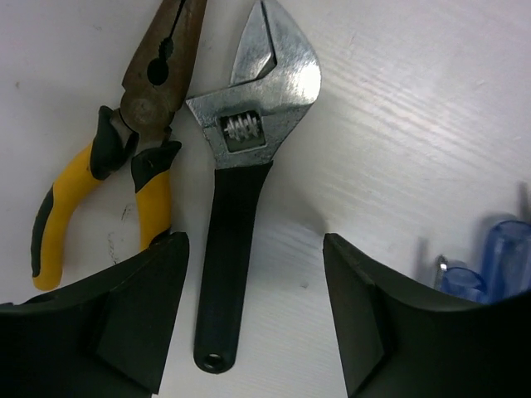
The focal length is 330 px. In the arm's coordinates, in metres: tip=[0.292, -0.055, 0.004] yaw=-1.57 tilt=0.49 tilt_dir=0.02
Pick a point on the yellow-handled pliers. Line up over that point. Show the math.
Yellow-handled pliers: at (135, 128)
Going straight down, the gripper lands at: (255, 238)
Offset right in the image ≈ -0.043 m
Offset up in the image ≈ 0.053 m
Image right, in the arm's axes = (cos(yaw), sin(yaw)) = (cos(-1.57), sin(-1.57)) = (0.001, -1.000)
Image up, in the arm's axes = (-sin(yaw), cos(yaw)) = (1.000, 0.001)
Move = offset right × image right + offset up × image up = -0.043 × (0.001, -1.000) + 0.053 × (1.000, 0.001) = (0.053, 0.043) m
New position = tip + move = (0.292, -0.055) + (0.053, 0.043) = (0.345, -0.012) m
Length of the move = √(0.053² + 0.043²) = 0.068 m
Already lined up (within 0.02 m)? 0.068 ≥ 0.02, so no
